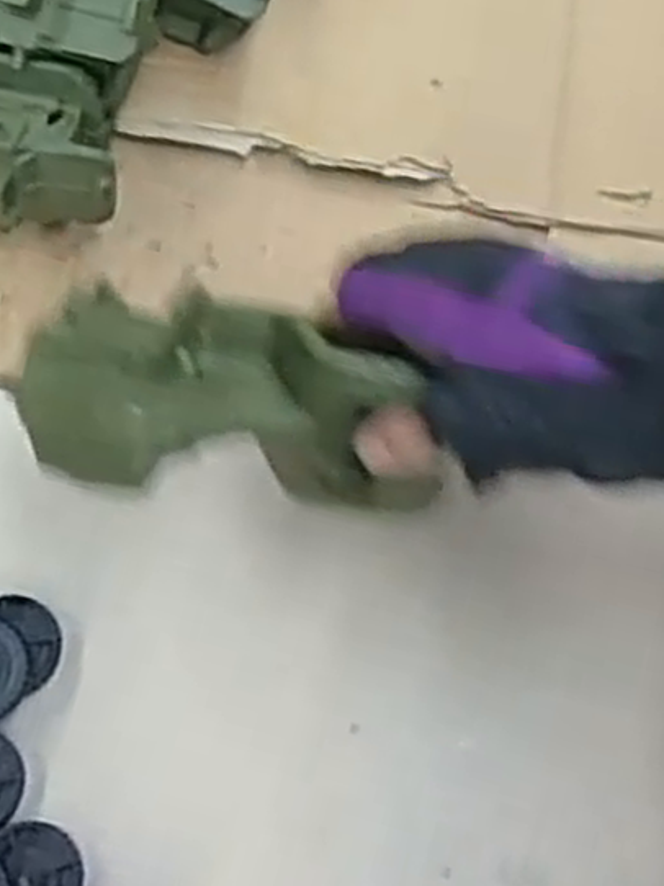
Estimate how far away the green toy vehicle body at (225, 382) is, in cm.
51.8
